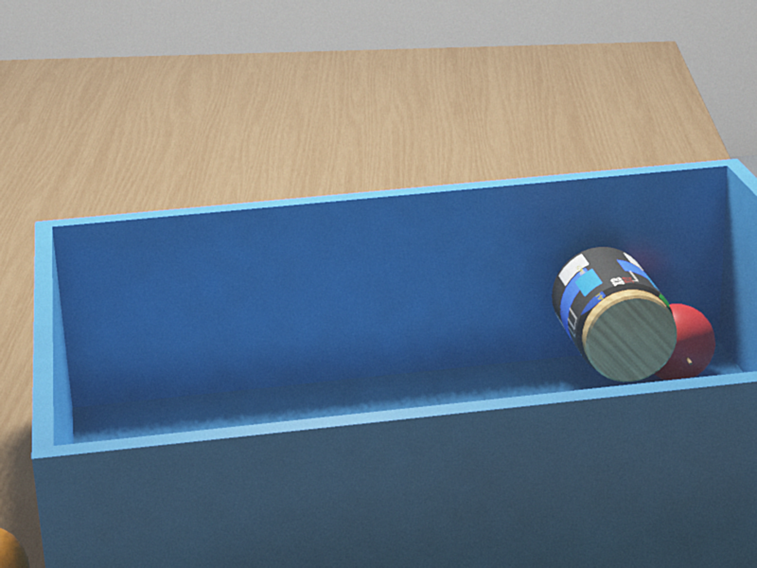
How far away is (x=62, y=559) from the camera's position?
1190mm

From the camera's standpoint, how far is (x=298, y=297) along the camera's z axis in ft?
5.147

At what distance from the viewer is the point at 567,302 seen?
60.17 inches

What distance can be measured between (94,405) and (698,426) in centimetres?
57.5

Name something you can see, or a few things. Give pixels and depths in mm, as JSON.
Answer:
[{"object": "jar", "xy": [614, 314], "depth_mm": 1474}]

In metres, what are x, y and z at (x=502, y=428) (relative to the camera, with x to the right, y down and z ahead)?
(0.081, 0.094, 1.204)

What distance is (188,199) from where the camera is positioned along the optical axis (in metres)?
2.018

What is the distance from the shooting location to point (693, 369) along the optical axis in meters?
1.558

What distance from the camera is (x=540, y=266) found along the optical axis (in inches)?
62.77

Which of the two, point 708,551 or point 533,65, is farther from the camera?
point 533,65

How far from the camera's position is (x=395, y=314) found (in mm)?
1590

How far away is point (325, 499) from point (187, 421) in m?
0.366

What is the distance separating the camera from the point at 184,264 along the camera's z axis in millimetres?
1540

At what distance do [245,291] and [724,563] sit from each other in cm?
48.8

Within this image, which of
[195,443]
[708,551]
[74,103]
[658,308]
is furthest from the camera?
[74,103]

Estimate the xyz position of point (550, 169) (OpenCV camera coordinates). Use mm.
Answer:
(192, -127, 2065)

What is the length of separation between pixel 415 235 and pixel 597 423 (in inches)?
15.37

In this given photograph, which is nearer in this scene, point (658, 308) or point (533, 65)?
point (658, 308)
